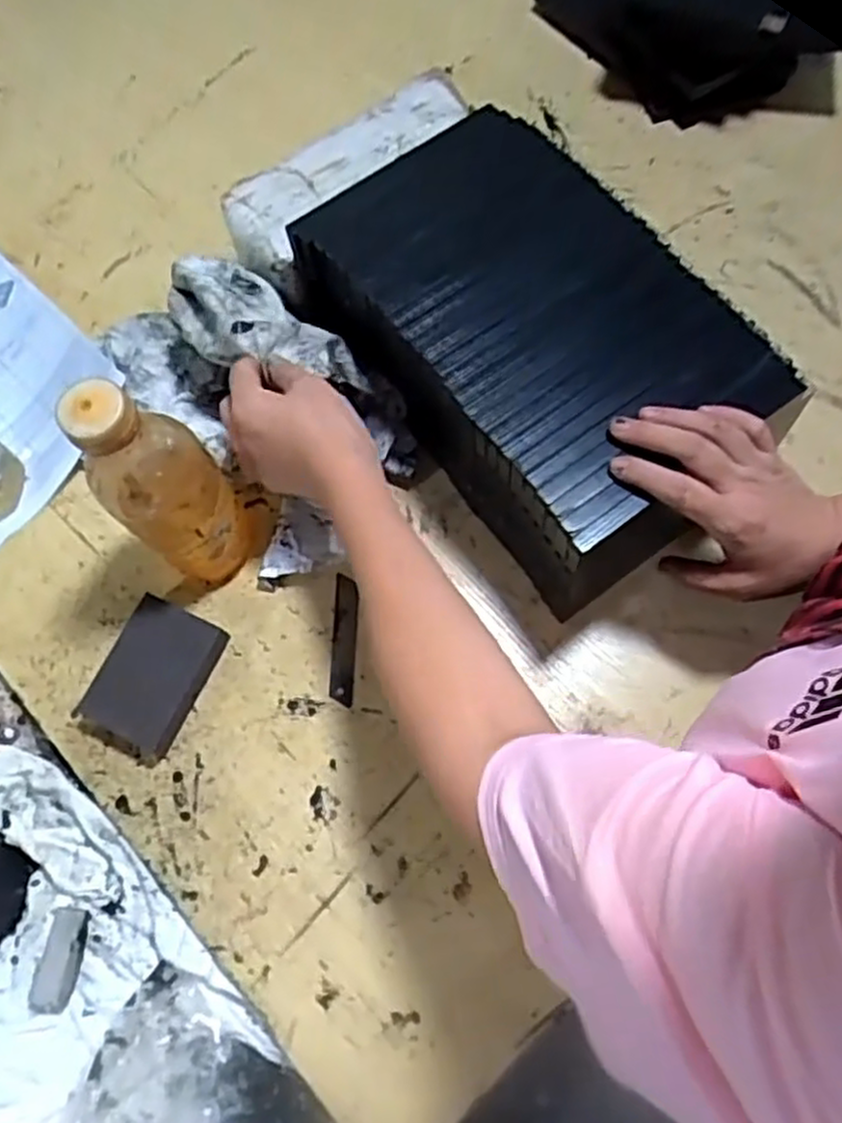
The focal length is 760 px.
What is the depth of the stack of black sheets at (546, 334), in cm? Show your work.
Edge pixels: (381, 168), (688, 532)
Physical size: about 35.1 cm
Size in pixels = sqrt((688 - 381)^2 + (532 - 168)^2) = 476 px
Depth = focal length * physical size / size in pixels = 760 * 35.1 / 476 = 56.0 cm
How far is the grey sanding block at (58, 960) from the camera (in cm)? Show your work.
Edge pixels: (76, 908), (44, 1014)
Physical size: about 7.5 cm
Size in pixels = sqrt((76 - 44)^2 + (1014 - 908)^2) = 111 px
Depth = focal length * physical size / size in pixels = 760 * 7.5 / 111 = 51.4 cm
